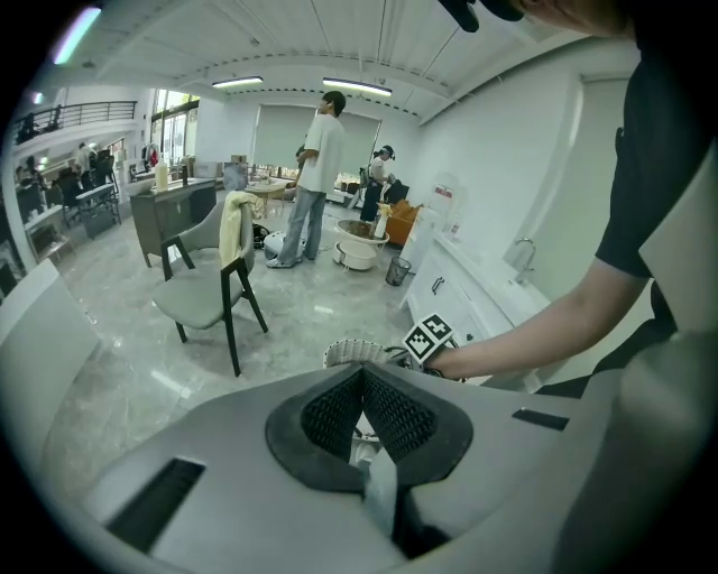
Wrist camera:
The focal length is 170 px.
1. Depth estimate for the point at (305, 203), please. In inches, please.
57.8 inches from the camera.
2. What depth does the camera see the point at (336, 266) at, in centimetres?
It's 201.3 centimetres away.
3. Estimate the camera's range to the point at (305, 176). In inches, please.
The depth is 53.3 inches.
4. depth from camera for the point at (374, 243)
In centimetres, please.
That's 174.1 centimetres.
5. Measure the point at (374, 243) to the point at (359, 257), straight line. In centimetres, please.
Approximately 24.9 centimetres.
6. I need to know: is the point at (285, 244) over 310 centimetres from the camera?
no
